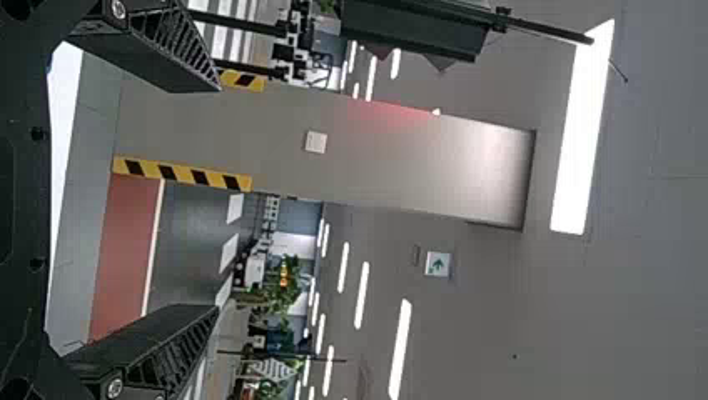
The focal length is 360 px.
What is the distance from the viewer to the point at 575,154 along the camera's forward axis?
2.163 metres

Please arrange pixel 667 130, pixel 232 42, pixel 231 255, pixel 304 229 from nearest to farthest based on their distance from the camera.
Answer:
1. pixel 667 130
2. pixel 232 42
3. pixel 231 255
4. pixel 304 229

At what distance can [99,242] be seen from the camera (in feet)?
6.798

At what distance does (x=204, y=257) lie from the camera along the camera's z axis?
5.107 meters

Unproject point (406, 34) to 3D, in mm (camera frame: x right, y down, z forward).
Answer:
(251, -797, 1740)

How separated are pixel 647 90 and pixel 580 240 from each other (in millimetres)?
838

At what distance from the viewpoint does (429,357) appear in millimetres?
3720

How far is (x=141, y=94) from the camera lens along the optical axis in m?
2.120

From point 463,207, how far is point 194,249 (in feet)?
11.280

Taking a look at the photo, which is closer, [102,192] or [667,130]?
[667,130]

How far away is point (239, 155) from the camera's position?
87.53 inches

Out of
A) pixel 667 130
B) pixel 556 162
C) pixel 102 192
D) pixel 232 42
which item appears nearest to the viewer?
pixel 667 130

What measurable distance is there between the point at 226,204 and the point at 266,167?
14.498 feet

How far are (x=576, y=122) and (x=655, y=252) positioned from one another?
35.88 inches

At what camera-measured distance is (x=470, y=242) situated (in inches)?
128.86

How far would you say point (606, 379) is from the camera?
1.763 meters

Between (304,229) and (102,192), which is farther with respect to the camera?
(304,229)

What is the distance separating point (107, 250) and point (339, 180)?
1597mm

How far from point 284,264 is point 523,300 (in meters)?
7.840

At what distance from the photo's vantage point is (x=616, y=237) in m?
1.814

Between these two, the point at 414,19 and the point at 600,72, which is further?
the point at 600,72

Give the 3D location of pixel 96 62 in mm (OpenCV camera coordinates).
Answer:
(-1310, -692, 1813)

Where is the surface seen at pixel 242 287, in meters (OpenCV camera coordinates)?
(-2.742, 2.194, 8.867)
